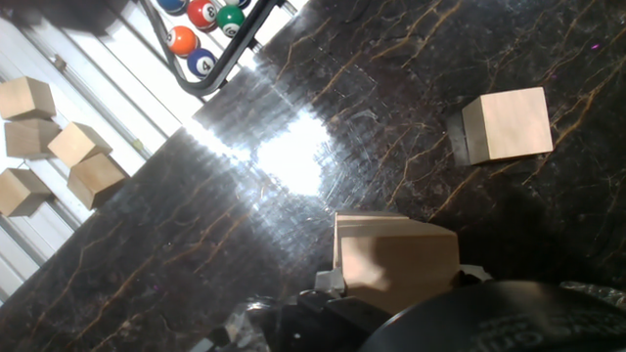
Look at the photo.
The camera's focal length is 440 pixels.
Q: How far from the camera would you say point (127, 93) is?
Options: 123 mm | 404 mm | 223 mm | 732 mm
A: 404 mm
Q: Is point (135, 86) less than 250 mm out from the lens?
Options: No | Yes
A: No
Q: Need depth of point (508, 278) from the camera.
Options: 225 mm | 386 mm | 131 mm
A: 386 mm
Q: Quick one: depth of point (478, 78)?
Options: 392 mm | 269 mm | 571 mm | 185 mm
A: 392 mm
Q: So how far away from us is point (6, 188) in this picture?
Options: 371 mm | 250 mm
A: 371 mm
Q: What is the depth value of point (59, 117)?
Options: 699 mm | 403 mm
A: 403 mm
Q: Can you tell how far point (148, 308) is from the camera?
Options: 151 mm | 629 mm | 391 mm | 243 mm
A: 391 mm
